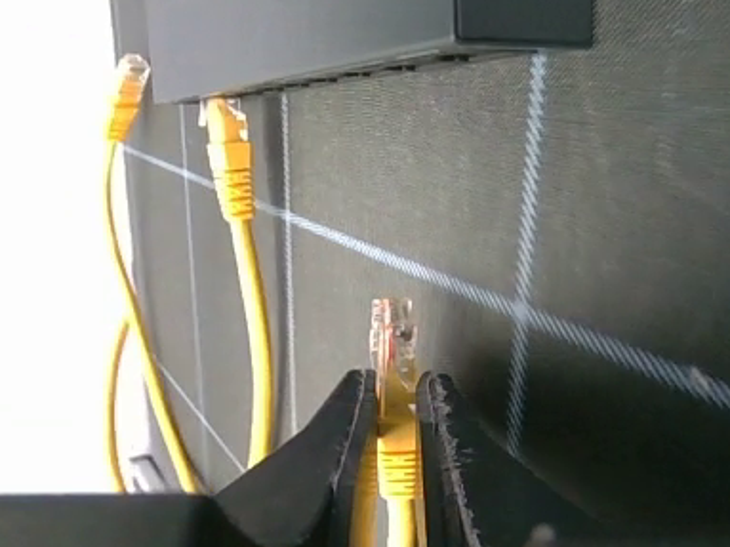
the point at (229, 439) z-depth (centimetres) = 29.8
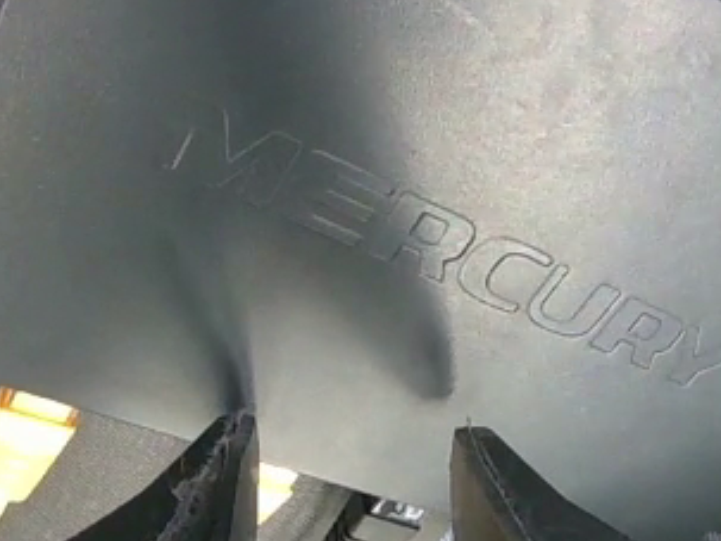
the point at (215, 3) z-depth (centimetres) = 11.3
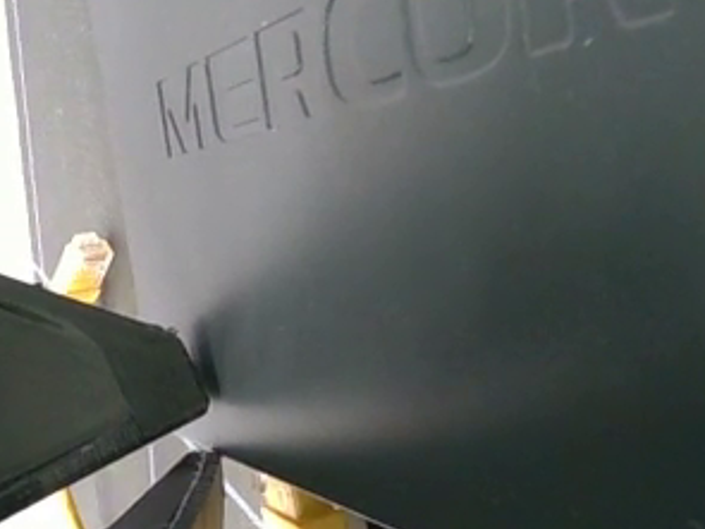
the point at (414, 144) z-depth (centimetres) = 8.5
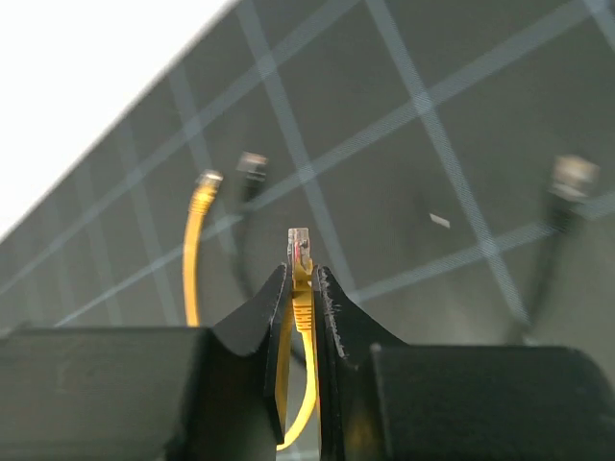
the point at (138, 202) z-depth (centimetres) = 43.3
